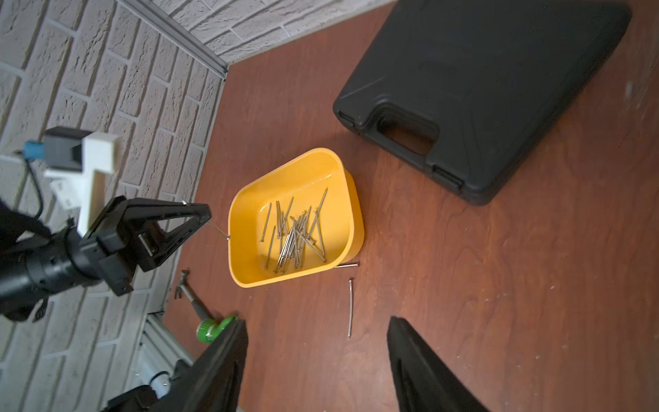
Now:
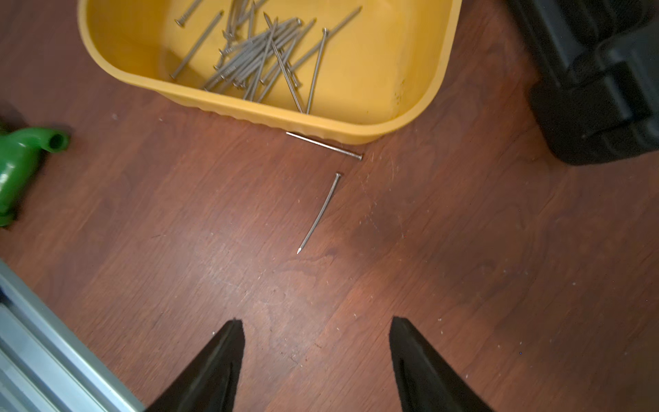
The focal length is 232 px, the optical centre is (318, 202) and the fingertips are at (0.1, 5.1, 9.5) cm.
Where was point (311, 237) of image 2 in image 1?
[352, 325]
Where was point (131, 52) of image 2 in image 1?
[248, 267]
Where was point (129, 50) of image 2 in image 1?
[247, 268]
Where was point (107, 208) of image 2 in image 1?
[258, 347]
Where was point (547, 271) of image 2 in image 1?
[522, 285]
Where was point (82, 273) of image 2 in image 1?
[257, 390]
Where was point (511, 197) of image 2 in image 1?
[460, 243]
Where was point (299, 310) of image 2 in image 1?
[364, 379]
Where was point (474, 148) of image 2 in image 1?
[419, 224]
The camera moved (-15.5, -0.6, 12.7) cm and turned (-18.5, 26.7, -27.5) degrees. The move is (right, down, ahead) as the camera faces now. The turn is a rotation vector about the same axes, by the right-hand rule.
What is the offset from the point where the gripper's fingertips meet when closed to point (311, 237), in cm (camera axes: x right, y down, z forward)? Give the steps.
Match in image 1: (352, 325)
Lens distortion: small
With the camera's turn undone = (352, 325) rotated by (18.5, -26.7, 27.5) degrees = (203, 224)
Parallax in x = 203 - 311 = -108 px
Pixels from centre = 203 - 318 = -115 px
Depth = (focal length * move right - pixels from centre * move ahead) / parallax = (232 * (-15.5) - (-115) * 12.7) / (-108) = (-3596 - (-1460.5)) / (-108) = -2135.5 / (-108) = 19.8 cm
Right of the camera: about -0.6 cm
Down from the camera: about 2.8 cm
Offset = (right, down, depth) - fingertips = (-0.6, 2.8, 19.8) - (0.1, 5.1, 9.5) = (-0.7, -2.3, 10.3) cm
Between the fingers? no
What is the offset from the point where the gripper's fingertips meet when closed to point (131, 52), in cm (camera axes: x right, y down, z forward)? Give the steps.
Match in image 1: (248, 267)
Lens distortion: small, but non-square pixels can throw off triangulation
Estimated depth: about 19.5 cm
Right of the camera: about -15.7 cm
Down from the camera: about -11.8 cm
Offset = (right, down, depth) - fingertips = (-15.7, -11.8, 19.5) - (0.1, 5.1, 9.5) = (-15.8, -16.9, 10.0) cm
Between the fingers? no
